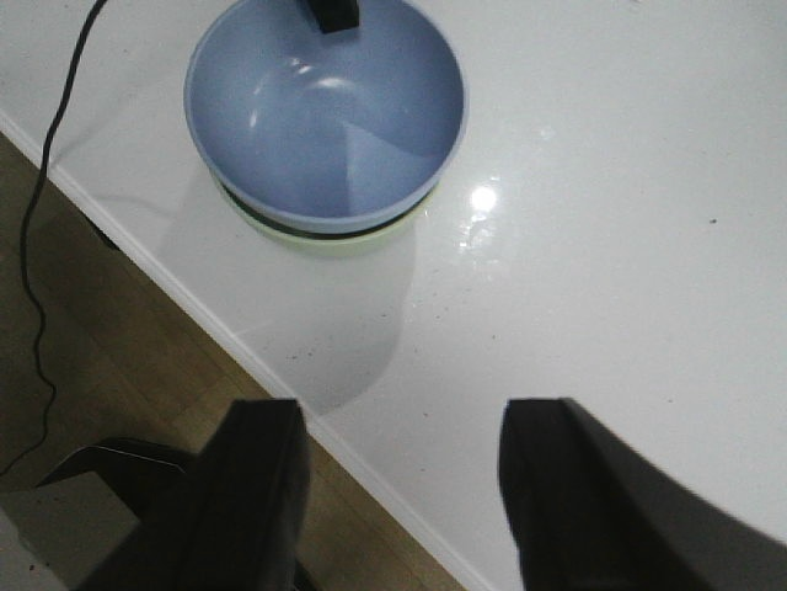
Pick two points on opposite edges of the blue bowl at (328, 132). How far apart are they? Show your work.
Physical span ≈ 13.7 cm
Opposite edges: (187, 117), (464, 117)
Span in pixels = 464 - 187 = 277 px
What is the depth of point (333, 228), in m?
0.300
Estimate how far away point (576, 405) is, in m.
0.100
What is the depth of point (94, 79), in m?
0.413
